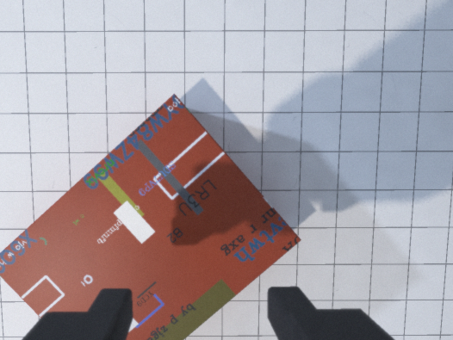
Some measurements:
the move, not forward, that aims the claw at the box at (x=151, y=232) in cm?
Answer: left: 2.6, up: 1.7
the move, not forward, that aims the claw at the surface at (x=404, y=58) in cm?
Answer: right: 13.3, up: 12.2
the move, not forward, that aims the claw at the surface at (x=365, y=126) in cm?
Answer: right: 11.1, up: 7.9
